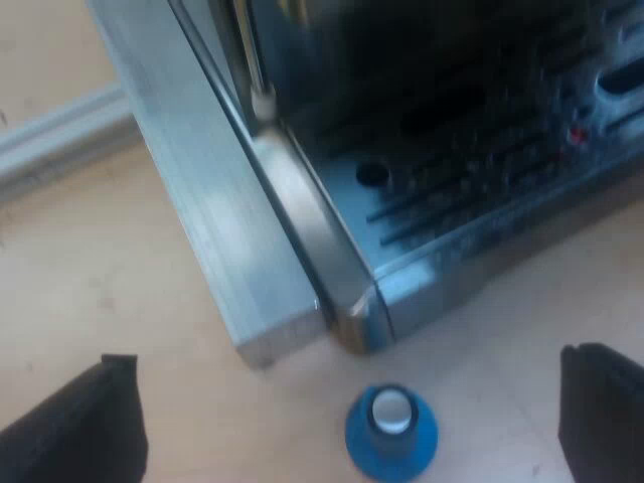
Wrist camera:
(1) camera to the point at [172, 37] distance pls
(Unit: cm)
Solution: 39.0 cm
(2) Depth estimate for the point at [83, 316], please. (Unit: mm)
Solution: 379 mm
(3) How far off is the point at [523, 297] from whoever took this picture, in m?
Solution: 0.365 m
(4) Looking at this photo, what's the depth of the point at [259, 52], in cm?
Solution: 29.2 cm
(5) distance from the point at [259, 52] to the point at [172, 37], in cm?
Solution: 12.5 cm
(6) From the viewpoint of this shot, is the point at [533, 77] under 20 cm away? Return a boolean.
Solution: false
